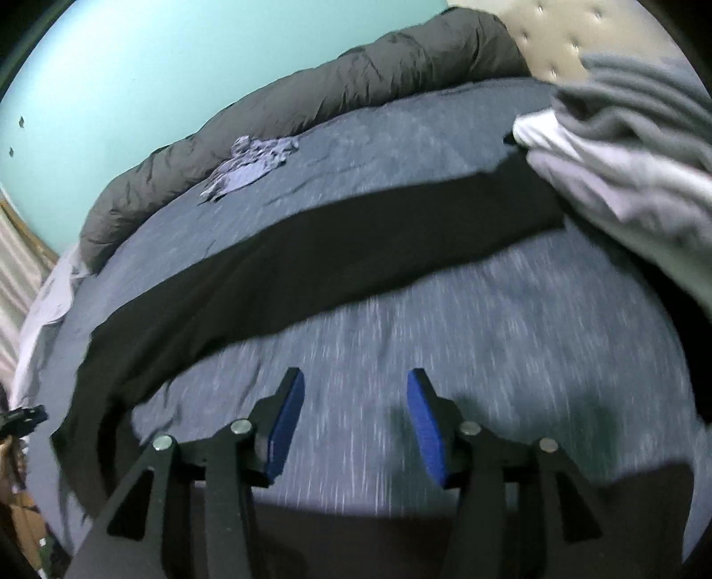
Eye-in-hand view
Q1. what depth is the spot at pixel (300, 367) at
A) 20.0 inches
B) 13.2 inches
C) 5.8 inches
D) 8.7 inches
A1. D

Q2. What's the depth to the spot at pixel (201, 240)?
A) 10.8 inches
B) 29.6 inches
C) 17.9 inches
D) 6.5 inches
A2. C

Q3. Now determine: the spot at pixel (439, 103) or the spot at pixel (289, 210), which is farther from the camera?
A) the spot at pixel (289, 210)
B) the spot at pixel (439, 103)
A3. B

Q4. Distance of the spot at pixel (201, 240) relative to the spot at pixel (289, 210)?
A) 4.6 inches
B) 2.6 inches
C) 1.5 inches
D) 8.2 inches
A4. D

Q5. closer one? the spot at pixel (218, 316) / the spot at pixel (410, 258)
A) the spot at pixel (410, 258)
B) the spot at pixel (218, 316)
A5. A

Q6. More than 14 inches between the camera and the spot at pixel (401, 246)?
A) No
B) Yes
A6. A

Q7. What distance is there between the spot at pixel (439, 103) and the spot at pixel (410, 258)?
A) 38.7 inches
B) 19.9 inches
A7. B

